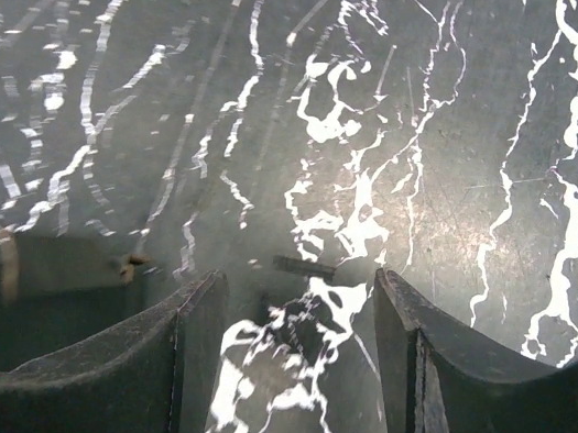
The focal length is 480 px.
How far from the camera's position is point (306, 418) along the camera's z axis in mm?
221

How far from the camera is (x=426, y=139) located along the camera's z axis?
8.87 inches

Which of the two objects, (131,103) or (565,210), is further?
(131,103)

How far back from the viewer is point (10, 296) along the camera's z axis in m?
0.131

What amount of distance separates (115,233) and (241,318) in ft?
0.243

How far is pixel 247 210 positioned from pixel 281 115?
49 mm

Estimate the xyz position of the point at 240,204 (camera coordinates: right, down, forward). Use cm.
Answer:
(-2.3, -0.6, 23.2)

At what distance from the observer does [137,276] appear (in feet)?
0.767

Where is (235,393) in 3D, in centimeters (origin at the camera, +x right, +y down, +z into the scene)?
(-2.5, 8.4, 22.5)

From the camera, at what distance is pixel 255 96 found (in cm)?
23.5

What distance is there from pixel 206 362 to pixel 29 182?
0.169 m

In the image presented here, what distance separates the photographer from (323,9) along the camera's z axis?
0.771 ft

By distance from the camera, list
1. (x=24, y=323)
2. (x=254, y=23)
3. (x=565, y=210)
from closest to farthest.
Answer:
(x=24, y=323) < (x=565, y=210) < (x=254, y=23)

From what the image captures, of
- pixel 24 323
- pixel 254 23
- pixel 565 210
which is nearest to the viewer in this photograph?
pixel 24 323

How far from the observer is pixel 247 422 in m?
0.224

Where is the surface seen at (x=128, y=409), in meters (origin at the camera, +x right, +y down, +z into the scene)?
(-0.024, 0.029, 0.074)

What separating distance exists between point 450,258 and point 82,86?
0.654 ft

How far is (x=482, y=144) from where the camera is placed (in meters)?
0.222

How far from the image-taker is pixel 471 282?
0.715 feet

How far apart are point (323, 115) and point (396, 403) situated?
0.512ft

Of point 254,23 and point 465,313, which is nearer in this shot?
point 465,313

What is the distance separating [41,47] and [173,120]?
78 mm
